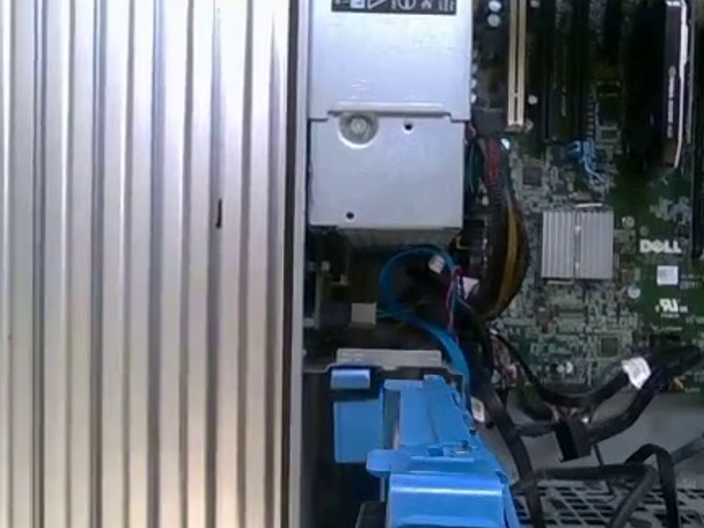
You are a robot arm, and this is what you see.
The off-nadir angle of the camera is 5 deg.
